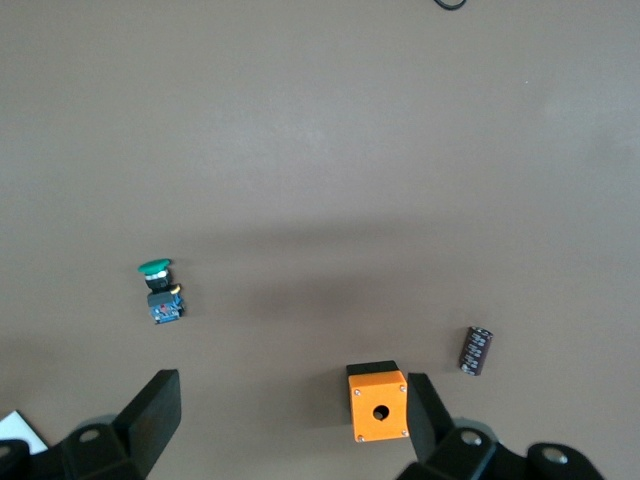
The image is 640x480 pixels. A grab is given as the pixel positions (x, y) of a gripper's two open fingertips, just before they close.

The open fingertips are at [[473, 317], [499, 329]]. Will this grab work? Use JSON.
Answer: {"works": false, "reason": "slips"}

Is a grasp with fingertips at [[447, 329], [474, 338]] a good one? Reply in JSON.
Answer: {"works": false, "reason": "finger_hits_object"}

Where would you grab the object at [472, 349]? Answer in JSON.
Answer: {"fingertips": [[456, 341], [490, 351]]}

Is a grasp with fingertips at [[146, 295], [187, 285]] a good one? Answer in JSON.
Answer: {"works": true}

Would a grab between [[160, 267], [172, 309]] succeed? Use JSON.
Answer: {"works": false, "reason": "too_narrow"}

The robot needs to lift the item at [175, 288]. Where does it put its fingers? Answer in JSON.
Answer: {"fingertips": [[144, 293], [188, 284]]}

